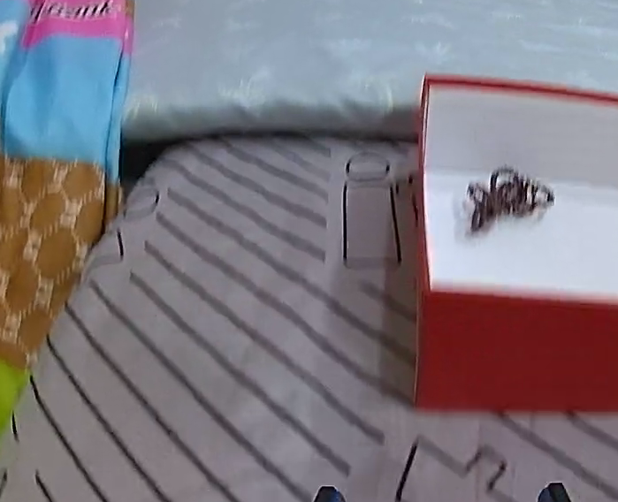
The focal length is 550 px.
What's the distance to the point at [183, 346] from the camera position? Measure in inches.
9.3
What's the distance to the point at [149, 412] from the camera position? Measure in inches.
8.3
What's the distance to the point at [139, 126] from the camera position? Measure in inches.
14.5
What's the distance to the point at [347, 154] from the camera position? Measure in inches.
13.8
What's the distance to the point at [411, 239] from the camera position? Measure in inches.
11.1
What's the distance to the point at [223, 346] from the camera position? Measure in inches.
9.2
